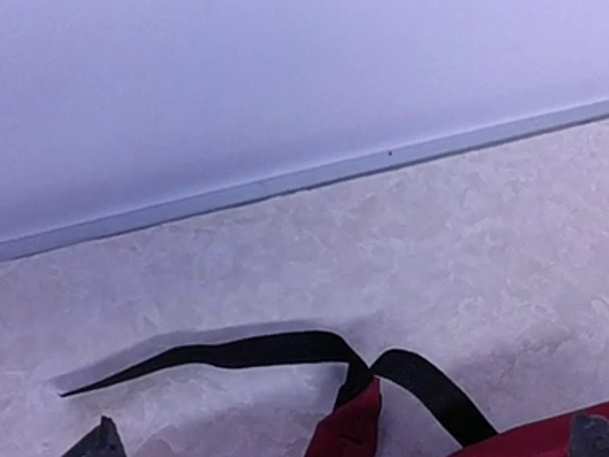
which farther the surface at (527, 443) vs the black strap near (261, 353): black strap near (261, 353)
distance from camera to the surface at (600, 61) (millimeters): 583
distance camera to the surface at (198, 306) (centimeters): 43
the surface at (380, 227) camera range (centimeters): 49
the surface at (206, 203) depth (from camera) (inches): 20
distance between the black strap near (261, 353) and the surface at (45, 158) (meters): 0.22
